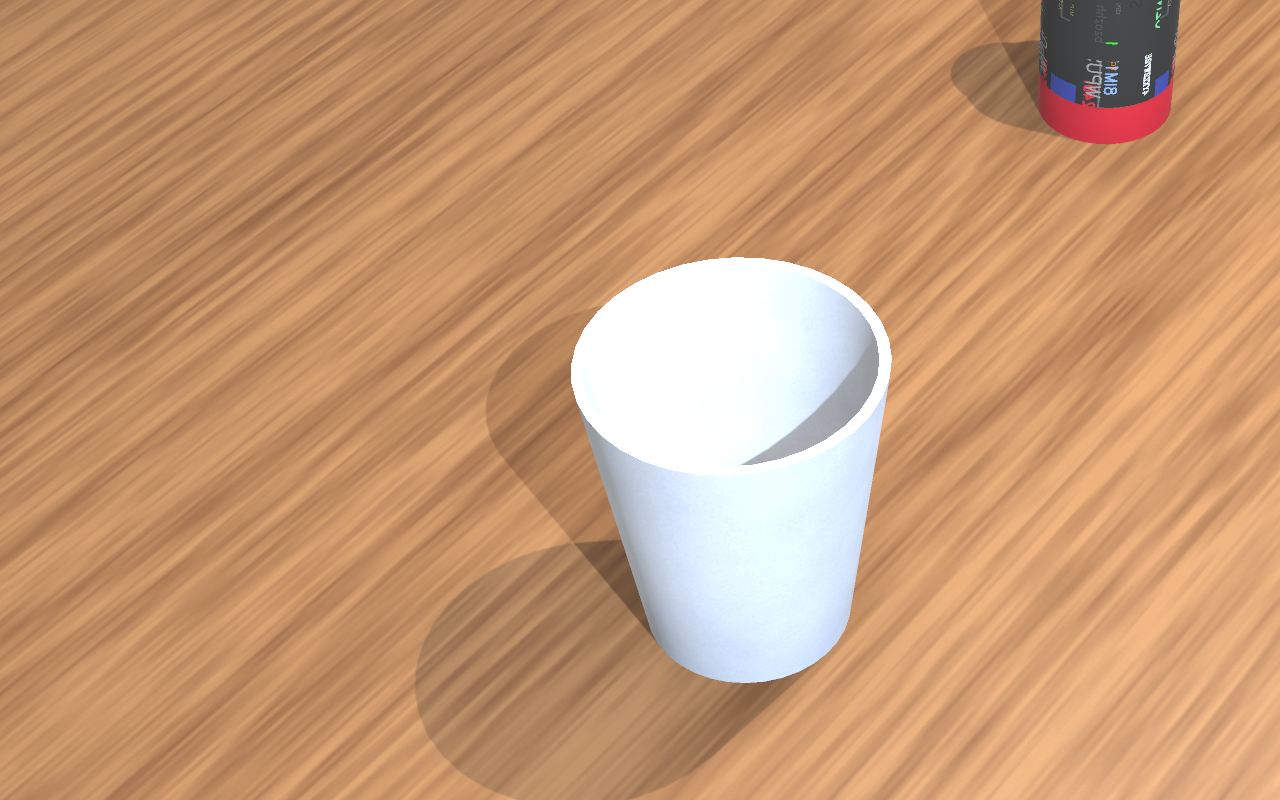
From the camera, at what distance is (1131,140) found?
82.2 cm

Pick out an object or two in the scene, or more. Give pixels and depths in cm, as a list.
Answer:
- cup (729,400): 67.7 cm

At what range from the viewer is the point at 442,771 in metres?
0.653

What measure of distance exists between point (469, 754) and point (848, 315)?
0.503ft

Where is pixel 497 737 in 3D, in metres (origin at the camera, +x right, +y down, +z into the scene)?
(-0.038, 0.090, 0.660)

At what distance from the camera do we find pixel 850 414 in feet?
2.147

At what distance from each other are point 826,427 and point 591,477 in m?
0.090

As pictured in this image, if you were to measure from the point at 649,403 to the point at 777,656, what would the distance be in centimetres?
7.6

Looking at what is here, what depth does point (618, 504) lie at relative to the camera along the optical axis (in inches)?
24.88

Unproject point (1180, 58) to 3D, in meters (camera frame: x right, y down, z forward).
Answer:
(0.186, -0.118, 0.853)

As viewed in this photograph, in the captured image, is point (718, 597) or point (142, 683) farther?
point (142, 683)

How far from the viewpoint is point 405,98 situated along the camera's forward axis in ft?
2.862

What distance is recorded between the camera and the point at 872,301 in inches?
30.51

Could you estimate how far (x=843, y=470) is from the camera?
61.1cm

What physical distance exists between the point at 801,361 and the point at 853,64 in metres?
0.232

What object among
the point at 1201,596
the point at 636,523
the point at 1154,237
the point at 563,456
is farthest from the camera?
the point at 1154,237

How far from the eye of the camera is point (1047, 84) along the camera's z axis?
2.698 feet

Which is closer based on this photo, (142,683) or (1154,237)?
(142,683)
